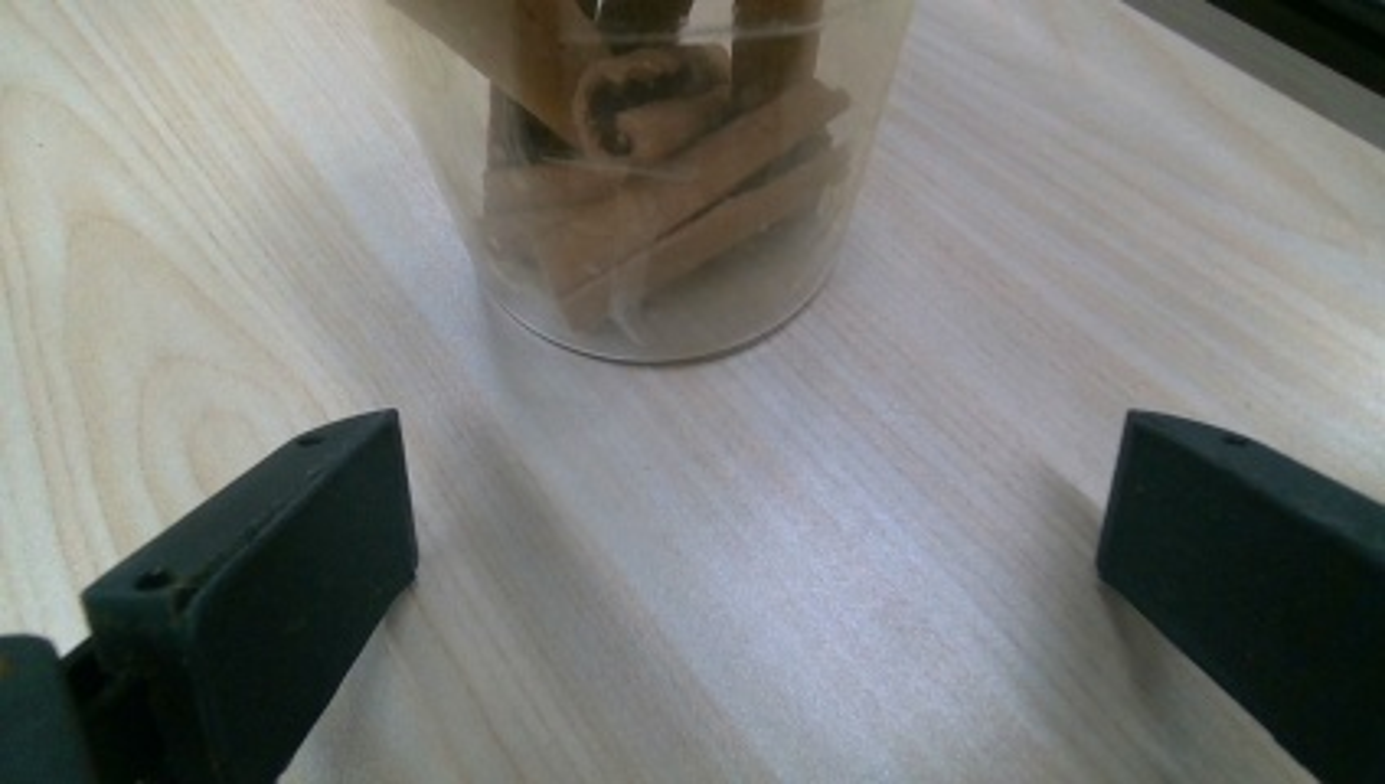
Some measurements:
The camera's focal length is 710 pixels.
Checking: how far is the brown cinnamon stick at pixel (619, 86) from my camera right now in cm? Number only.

7.5

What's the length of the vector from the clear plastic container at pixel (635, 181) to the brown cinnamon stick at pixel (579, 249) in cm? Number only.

1.4

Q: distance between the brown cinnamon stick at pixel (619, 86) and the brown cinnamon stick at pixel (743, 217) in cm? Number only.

2.5

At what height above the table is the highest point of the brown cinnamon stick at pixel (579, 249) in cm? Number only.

3.8

